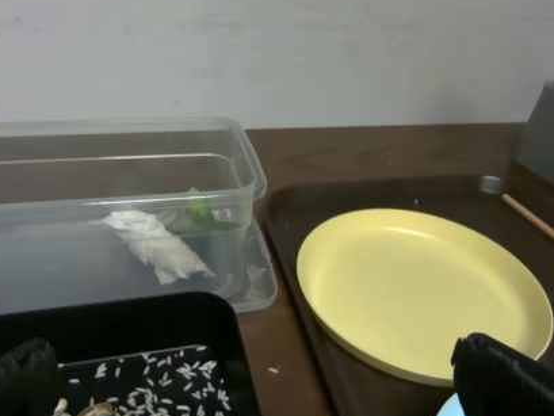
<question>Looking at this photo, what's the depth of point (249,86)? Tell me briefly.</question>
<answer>It's about 23.1 inches away.</answer>
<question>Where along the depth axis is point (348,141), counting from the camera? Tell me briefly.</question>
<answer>Its depth is about 23.8 inches.</answer>
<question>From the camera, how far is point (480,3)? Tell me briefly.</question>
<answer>About 23.6 inches from the camera.</answer>
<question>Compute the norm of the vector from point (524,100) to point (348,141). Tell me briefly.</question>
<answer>That's roughly 12.2 inches.</answer>
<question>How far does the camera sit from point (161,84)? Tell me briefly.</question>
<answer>Close to 22.0 inches.</answer>
